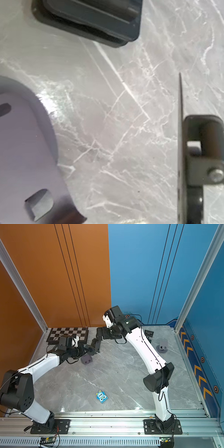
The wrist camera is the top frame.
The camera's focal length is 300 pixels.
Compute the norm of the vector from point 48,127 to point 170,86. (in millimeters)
About 106 millimeters
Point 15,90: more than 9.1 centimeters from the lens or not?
Yep
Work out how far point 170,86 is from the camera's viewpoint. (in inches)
About 10.2 inches
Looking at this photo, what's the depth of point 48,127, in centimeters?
About 21.1 centimeters
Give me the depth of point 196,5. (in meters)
About 0.274 meters
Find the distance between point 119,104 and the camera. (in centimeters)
About 23.5 centimeters
